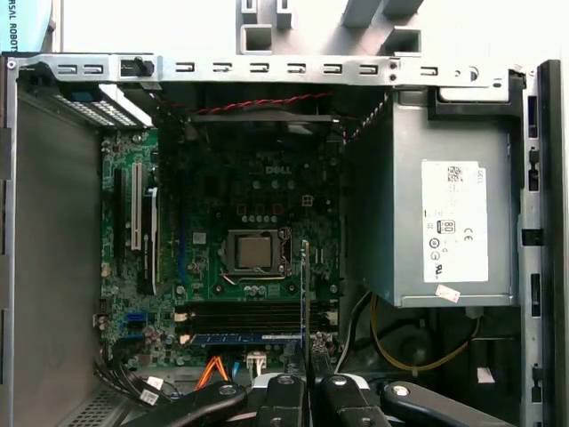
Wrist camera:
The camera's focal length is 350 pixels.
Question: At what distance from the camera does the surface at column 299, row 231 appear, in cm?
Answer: 36.6 centimeters

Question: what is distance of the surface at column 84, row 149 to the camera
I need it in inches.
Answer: 13.1 inches

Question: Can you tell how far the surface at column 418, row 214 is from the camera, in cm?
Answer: 22.6 centimeters

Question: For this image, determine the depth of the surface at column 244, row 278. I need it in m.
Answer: 0.360 meters

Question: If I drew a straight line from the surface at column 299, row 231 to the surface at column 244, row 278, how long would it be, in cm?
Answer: 7.3 centimeters

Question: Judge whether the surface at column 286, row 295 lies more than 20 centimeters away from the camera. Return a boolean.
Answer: true

